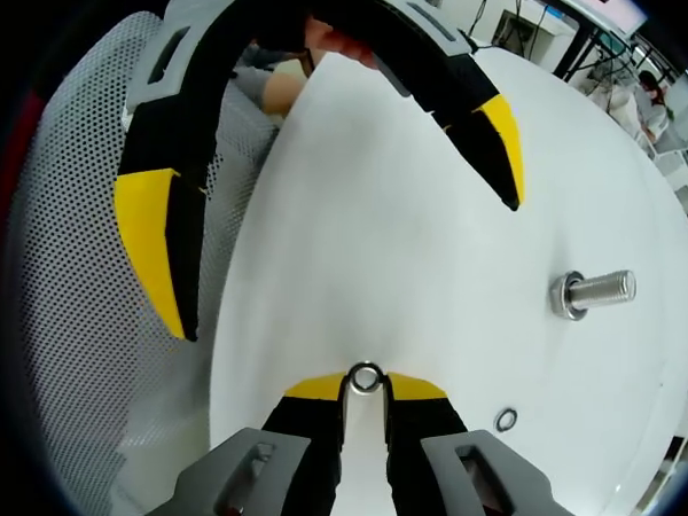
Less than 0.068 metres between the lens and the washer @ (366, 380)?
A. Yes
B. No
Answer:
B.
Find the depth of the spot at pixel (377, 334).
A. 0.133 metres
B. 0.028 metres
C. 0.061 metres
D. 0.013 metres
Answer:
A.
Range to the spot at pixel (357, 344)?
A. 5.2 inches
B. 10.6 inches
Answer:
A.
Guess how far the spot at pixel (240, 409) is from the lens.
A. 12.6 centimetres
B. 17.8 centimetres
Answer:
A.
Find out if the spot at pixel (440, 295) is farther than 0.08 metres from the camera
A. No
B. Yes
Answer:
B.
